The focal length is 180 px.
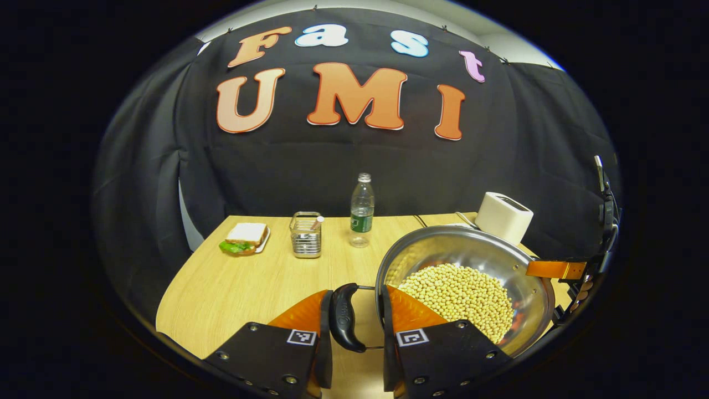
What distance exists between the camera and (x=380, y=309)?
105 millimetres

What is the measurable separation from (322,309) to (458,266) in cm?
25.3

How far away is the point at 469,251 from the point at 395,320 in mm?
240

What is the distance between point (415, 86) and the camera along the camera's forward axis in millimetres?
544

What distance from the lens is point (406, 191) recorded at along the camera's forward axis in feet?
2.491

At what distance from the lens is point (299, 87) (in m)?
0.507

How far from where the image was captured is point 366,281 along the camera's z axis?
14.61 inches

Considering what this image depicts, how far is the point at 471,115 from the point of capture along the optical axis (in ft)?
1.871

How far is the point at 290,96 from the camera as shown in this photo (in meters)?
0.520

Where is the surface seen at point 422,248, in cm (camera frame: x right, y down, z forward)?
(10.3, 7.7, 24.5)

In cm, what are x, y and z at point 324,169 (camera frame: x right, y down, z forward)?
(-11.5, -15.1, 68.6)

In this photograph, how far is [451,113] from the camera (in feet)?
1.928

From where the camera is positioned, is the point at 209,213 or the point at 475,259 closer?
the point at 475,259

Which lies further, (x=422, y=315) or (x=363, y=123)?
(x=363, y=123)

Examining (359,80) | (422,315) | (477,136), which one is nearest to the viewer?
(422,315)

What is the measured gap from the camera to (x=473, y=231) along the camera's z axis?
25.0cm

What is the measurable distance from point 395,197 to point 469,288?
599 mm

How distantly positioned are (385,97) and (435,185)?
0.484 meters

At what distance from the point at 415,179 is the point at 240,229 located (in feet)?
2.300

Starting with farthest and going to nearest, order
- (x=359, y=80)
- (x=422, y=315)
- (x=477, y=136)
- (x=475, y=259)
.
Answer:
(x=477, y=136)
(x=359, y=80)
(x=475, y=259)
(x=422, y=315)

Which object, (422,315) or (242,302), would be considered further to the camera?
(242,302)

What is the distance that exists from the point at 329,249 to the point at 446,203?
610 millimetres

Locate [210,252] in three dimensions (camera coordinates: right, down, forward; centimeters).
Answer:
(-42.3, 16.6, 37.5)
